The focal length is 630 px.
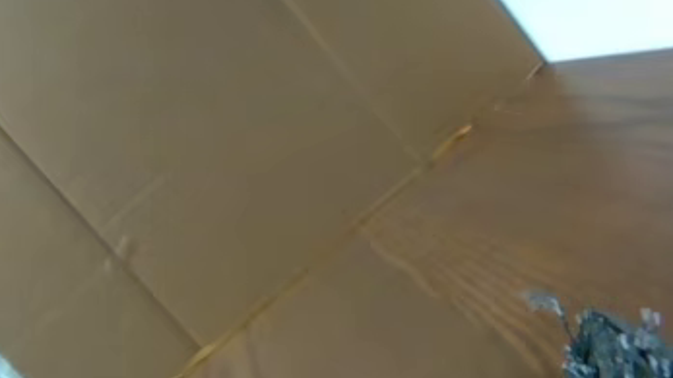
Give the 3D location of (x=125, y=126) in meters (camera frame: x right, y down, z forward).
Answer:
(-0.272, -0.079, 0.778)

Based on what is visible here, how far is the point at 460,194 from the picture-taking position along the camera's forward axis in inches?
28.69

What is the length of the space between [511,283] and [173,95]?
473mm

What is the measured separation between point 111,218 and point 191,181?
114 mm

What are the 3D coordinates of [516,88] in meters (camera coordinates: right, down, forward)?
(0.238, -0.137, 0.881)

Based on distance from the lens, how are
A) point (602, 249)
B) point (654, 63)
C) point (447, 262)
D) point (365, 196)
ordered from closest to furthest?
point (602, 249) < point (447, 262) < point (654, 63) < point (365, 196)

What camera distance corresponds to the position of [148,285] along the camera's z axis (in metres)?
0.81

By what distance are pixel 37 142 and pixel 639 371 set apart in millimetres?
795

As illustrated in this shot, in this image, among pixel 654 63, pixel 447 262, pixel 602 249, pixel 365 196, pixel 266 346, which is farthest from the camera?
pixel 365 196

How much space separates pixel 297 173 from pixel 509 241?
331 millimetres

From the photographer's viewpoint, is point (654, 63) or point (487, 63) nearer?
point (654, 63)

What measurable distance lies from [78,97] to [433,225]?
460 mm

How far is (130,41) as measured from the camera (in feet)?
2.51

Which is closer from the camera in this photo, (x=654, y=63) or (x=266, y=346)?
(x=654, y=63)

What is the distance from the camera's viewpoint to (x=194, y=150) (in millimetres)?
801

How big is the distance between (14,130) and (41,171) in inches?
2.45

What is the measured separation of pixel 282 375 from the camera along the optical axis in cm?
65.0

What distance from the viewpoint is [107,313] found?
805mm

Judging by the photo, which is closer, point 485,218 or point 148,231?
point 485,218

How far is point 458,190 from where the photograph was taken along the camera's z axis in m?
0.73

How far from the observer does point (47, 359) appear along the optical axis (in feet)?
2.61

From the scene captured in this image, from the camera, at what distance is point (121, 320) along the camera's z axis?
81.0cm

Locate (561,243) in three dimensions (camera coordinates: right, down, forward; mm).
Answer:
(172, 41, 526)
